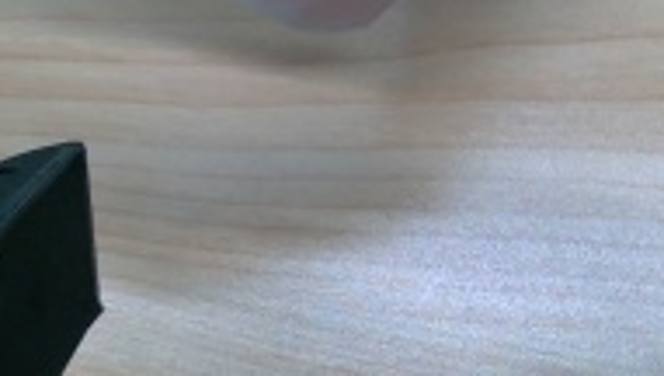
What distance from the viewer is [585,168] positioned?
5.67 inches

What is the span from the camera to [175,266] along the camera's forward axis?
138 mm

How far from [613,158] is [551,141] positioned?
0.012 m

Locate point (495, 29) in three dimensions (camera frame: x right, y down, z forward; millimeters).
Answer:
(35, -34, 160)

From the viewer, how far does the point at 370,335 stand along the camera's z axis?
13.1cm

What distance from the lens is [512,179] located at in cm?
14.4

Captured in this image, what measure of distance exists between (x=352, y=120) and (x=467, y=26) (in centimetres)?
3.4

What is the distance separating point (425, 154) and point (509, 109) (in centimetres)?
2.0

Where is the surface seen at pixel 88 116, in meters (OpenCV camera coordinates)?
(-0.050, -0.015, 0.154)

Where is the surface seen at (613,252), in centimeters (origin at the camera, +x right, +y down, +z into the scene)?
(5.0, 1.1, 13.6)

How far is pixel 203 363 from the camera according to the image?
0.130 m

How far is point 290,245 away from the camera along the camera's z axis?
0.139 meters

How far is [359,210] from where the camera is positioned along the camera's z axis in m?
0.142

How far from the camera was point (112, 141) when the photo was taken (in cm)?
15.1

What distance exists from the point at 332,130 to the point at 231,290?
3.7 centimetres

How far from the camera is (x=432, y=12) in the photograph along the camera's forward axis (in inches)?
6.41

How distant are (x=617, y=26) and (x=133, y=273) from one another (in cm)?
11.1

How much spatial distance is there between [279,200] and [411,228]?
0.025 m
